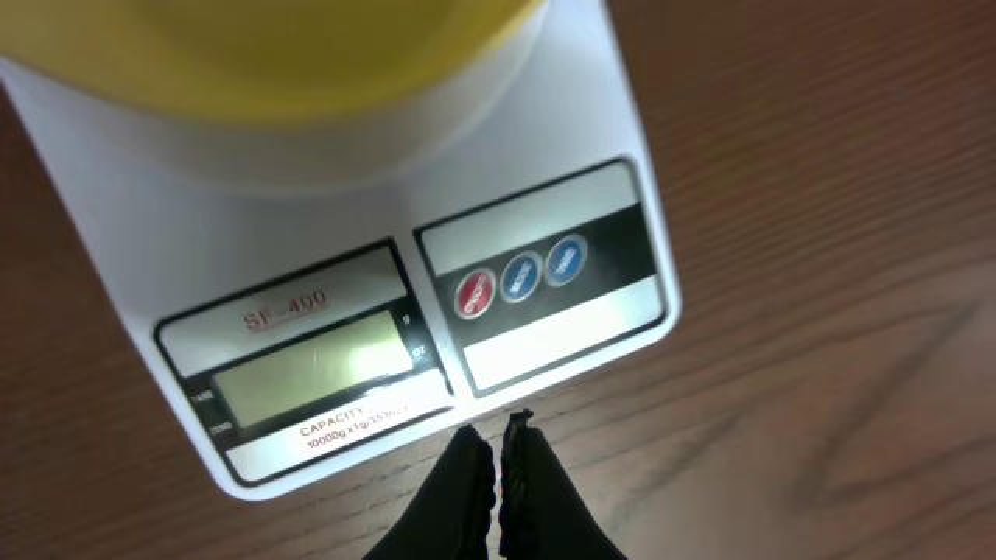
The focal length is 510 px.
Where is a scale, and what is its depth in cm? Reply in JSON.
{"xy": [347, 318], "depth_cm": 14.2}
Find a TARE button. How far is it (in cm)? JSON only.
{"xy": [568, 254], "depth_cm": 15.2}
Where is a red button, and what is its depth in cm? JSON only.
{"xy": [475, 290], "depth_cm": 14.8}
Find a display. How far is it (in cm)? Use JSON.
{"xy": [354, 355], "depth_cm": 14.5}
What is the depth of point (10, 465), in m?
0.149
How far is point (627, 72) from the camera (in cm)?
16.8
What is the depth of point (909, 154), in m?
0.192
